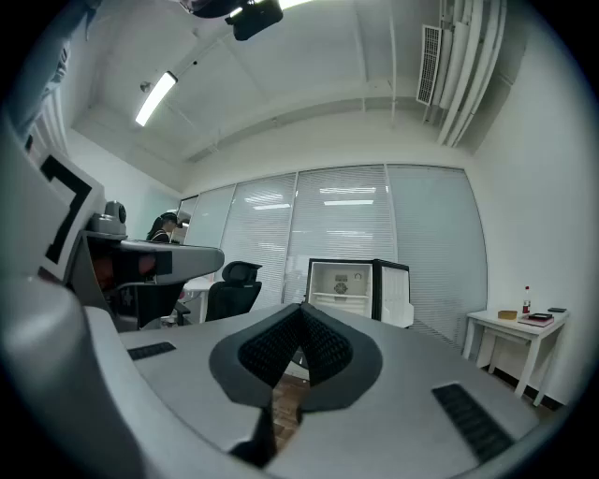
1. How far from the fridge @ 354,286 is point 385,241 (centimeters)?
60.4 centimeters
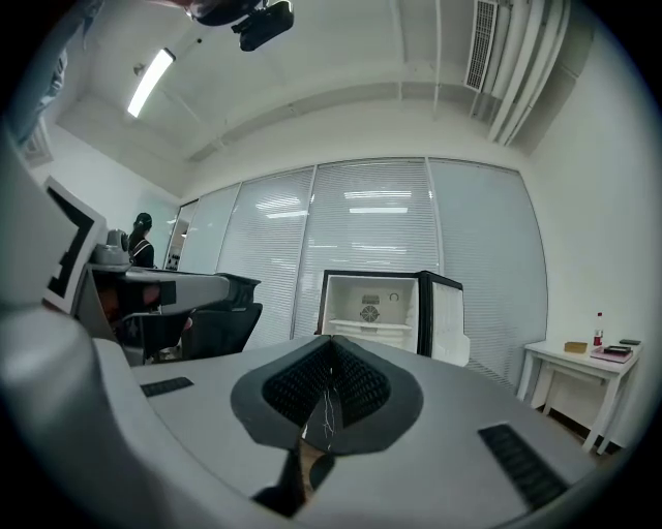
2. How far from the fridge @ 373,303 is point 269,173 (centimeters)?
188.2 centimeters
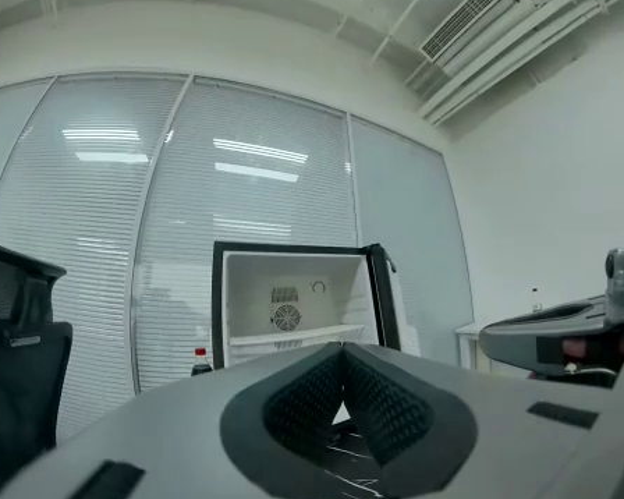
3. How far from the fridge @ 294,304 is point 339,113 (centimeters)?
140.3 centimeters
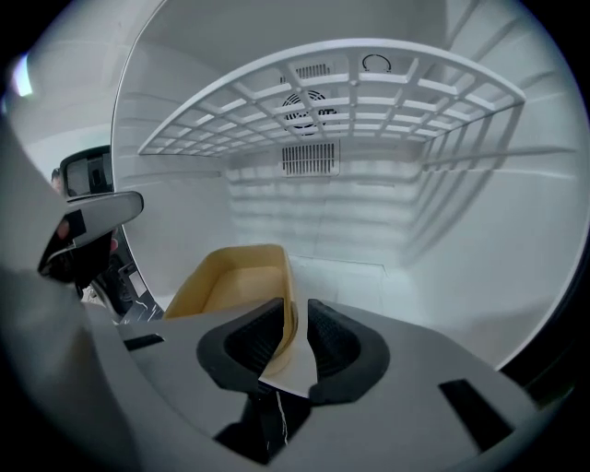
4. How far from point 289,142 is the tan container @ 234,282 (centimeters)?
22.7 centimeters
